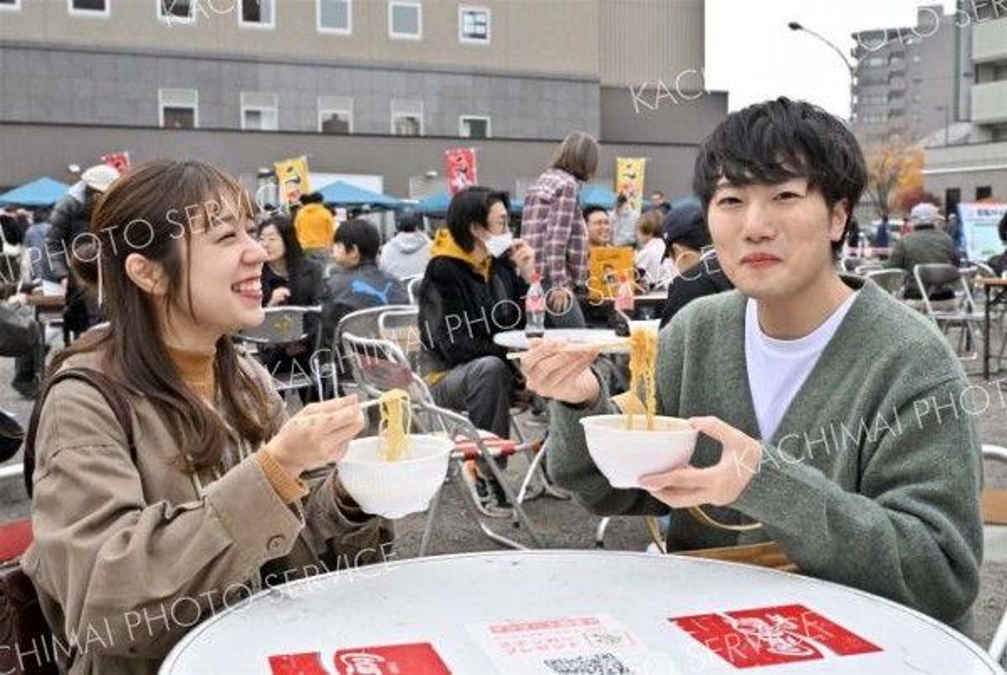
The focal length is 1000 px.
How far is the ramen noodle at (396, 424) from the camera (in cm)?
151.3
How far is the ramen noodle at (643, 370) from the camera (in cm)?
167.3
